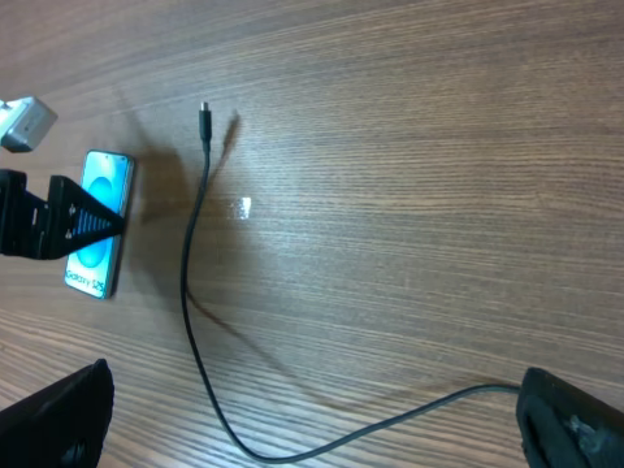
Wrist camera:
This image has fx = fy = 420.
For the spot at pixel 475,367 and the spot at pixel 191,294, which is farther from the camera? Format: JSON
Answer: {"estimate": "spot at pixel 191,294"}
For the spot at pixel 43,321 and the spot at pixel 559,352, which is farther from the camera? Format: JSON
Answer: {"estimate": "spot at pixel 43,321"}
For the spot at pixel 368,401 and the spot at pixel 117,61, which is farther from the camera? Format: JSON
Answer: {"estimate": "spot at pixel 117,61"}
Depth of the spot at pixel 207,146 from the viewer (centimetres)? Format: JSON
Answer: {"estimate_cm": 36.6}
